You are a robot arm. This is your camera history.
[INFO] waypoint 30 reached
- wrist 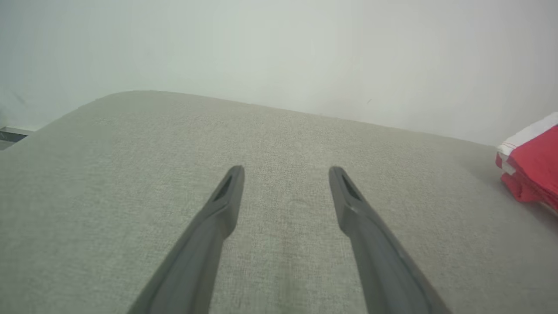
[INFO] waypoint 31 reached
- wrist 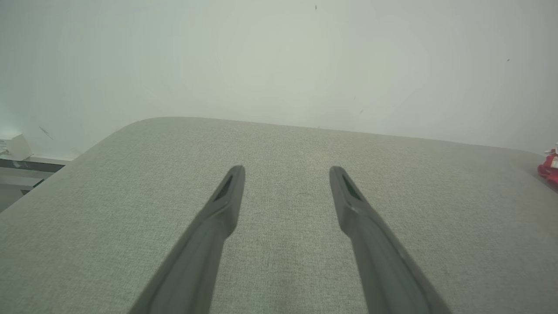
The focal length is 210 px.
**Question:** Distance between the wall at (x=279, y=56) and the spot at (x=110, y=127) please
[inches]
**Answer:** It comes to 23.3 inches.

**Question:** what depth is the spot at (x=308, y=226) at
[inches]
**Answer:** 9.1 inches or so.

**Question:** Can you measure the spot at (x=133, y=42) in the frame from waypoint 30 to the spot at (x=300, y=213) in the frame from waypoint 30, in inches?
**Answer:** That's roughly 23.9 inches.

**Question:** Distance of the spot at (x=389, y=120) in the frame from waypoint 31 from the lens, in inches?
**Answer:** Around 26.1 inches.

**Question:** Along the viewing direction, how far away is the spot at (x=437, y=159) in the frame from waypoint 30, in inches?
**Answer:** It's about 12.5 inches away.

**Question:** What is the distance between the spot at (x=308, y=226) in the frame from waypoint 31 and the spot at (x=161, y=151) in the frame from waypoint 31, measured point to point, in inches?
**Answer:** ~10.3 inches

